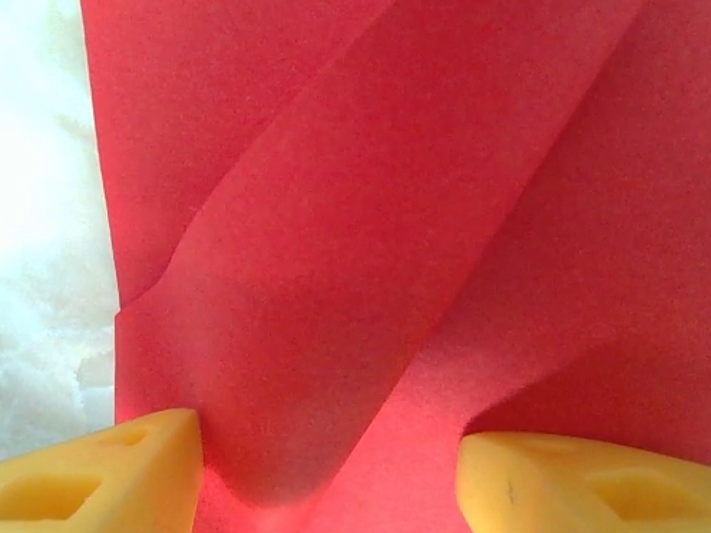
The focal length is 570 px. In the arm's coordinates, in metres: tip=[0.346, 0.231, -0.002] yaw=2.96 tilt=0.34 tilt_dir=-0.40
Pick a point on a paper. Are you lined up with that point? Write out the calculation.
Paper: pixel (321, 158)
Going straight down, the gripper lands at: (347, 435)
Error right in the picture ~ -0.002 m
Error up in the picture ~ 0.048 m
Picture right, in the arm's axes = (cos(yaw), sin(yaw)) = (cos(2.96), sin(2.96)) = (-0.984, 0.181)
Picture up, in the arm's axes = (-sin(yaw), cos(yaw)) = (-0.181, -0.984)
Move = error right * picture right + error up * picture up = -0.002 * (-0.984, 0.181) + 0.048 * (-0.181, -0.984) = (-0.007, -0.048) m
Goal = tip + move = (0.346, 0.231) + (-0.007, -0.048) = (0.339, 0.183) m
Length of the move = sqrt((-0.007)**2 + (-0.048)**2) = 0.049 m
Lined up (within 0.02 m)? 0.049 >= 0.02, so no
